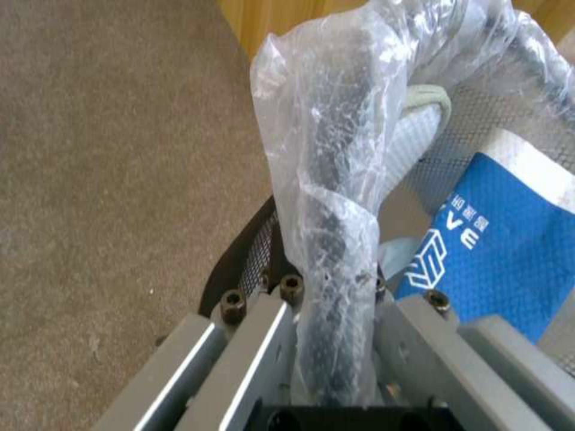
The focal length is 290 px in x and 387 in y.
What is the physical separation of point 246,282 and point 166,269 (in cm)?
33.3

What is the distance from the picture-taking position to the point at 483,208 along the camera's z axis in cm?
16.6

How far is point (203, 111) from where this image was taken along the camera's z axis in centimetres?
54.3

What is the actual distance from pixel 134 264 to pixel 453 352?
1.387 ft

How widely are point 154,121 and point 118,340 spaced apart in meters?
0.279

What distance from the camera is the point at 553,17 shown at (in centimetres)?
70.7

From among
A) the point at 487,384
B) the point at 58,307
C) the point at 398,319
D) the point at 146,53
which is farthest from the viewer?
the point at 146,53

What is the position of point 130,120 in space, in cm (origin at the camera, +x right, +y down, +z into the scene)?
(-26.7, -12.3, 49.4)

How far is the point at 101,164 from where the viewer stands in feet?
1.479

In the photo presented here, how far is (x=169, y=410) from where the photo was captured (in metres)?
0.068

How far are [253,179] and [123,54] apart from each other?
307 mm

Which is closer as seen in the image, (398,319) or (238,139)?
(398,319)

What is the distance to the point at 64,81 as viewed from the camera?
489mm

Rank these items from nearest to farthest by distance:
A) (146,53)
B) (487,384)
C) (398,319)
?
(487,384) → (398,319) → (146,53)

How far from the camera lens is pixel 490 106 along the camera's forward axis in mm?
151

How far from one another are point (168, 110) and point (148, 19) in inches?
7.45

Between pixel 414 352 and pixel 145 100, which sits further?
pixel 145 100

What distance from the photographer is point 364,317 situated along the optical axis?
0.301ft

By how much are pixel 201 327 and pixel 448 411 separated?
0.066m

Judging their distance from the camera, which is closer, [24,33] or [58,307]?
[58,307]

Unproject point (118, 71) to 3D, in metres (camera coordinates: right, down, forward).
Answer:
(-0.305, -0.198, 0.525)

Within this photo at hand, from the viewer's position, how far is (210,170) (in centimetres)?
50.0

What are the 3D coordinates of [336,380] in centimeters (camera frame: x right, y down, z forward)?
(1.5, 3.8, 9.0)
